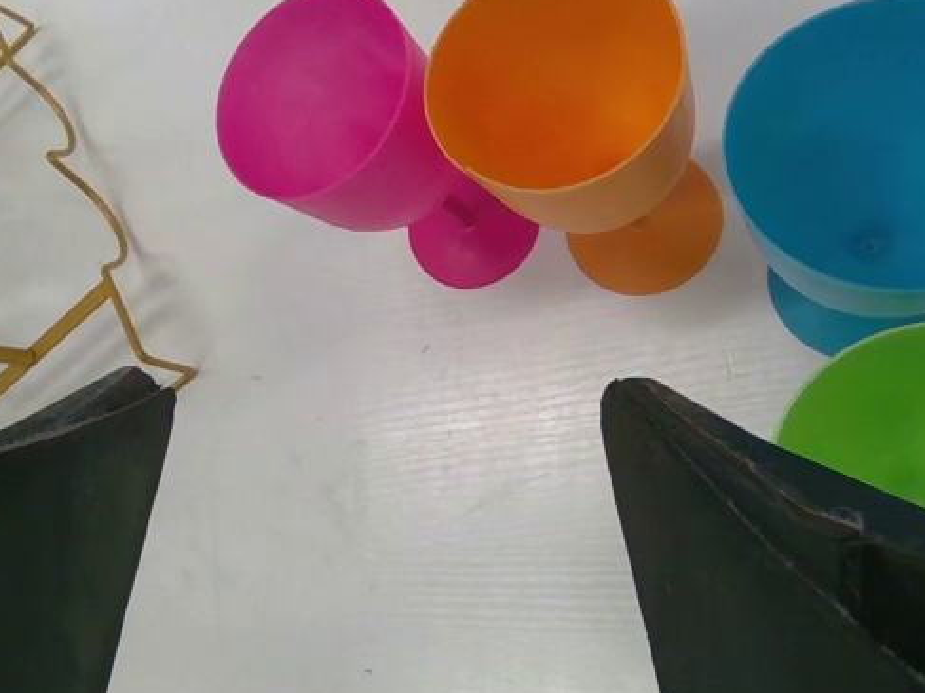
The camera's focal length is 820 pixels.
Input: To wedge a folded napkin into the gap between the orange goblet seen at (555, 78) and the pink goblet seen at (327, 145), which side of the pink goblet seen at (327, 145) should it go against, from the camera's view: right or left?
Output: right
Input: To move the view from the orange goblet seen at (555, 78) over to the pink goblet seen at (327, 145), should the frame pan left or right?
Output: left
